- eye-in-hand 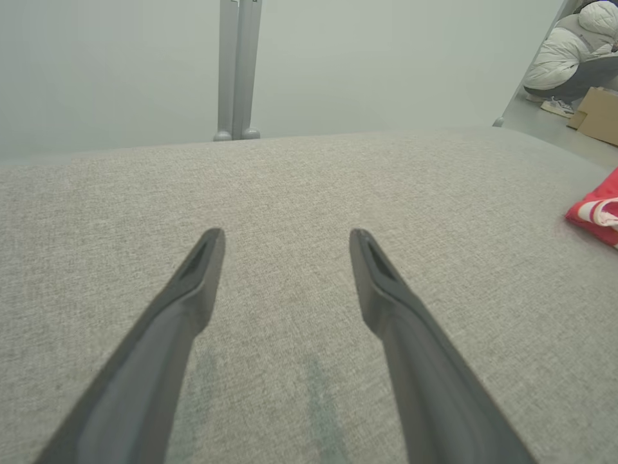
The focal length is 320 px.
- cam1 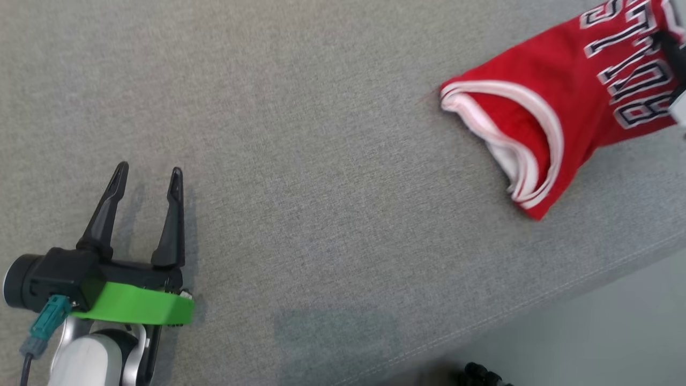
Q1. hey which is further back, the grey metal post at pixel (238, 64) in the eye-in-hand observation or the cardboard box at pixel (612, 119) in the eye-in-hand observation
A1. Farther: the cardboard box

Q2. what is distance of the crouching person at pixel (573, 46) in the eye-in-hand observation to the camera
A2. It's 2259 mm away.

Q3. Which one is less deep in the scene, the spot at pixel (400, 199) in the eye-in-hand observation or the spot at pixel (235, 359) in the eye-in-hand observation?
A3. The nearer one is the spot at pixel (235, 359) in the eye-in-hand observation.

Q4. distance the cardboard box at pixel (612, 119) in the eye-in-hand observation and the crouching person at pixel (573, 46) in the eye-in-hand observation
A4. Roughly 622 mm in a straight line.

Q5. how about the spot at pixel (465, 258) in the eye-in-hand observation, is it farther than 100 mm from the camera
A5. Yes.

